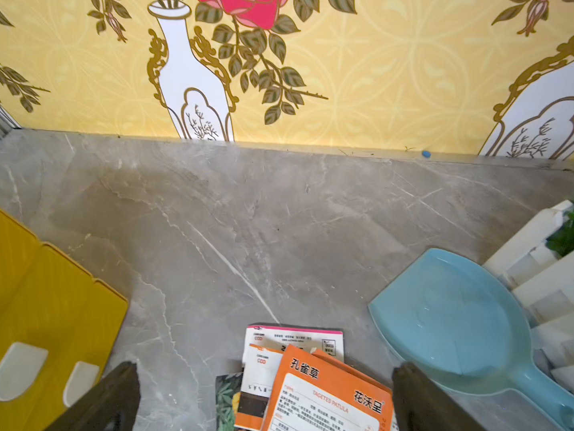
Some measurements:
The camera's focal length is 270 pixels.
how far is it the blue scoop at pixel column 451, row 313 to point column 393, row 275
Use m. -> That's roughly 0.069 metres.
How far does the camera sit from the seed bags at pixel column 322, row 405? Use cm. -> 26.3 centimetres.
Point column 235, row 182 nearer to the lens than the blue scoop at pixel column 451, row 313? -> no
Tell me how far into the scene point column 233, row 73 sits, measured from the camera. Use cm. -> The depth is 43.6 centimetres.
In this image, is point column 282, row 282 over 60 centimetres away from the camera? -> no
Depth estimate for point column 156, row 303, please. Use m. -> Roughly 0.341 metres.
